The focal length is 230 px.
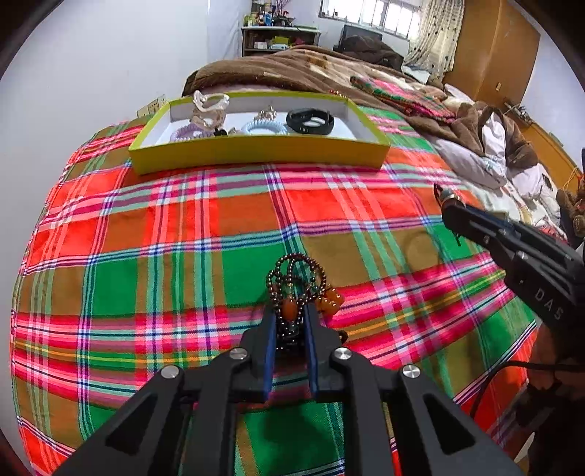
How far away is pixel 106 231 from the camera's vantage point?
150 millimetres

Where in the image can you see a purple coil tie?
(188, 133)

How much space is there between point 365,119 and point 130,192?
0.295 m

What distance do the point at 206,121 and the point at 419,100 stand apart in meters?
0.867

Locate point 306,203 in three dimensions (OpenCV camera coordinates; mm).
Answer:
(15, -40, 185)

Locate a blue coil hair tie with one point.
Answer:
(264, 125)

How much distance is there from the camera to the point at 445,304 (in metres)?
0.146

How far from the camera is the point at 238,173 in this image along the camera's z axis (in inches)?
7.86

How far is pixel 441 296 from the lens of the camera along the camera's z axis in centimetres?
15.0

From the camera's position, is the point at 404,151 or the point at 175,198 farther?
the point at 404,151

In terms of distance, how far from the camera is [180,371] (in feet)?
0.218

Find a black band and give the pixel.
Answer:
(310, 121)

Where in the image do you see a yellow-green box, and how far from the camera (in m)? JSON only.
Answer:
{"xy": [256, 150], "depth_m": 0.199}

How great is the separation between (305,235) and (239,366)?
11.0 centimetres

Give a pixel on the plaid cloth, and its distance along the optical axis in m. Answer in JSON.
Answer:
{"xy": [183, 227], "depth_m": 0.163}

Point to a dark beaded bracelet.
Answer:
(298, 280)

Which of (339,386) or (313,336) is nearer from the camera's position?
(339,386)

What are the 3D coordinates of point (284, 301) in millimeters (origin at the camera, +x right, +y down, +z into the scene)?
(-2, 27, 122)

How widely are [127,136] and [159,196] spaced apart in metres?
0.192

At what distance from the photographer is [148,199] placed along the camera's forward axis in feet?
0.567

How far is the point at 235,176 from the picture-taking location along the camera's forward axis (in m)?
0.197

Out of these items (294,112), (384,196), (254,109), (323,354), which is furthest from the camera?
(254,109)

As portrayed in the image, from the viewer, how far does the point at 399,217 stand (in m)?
0.191
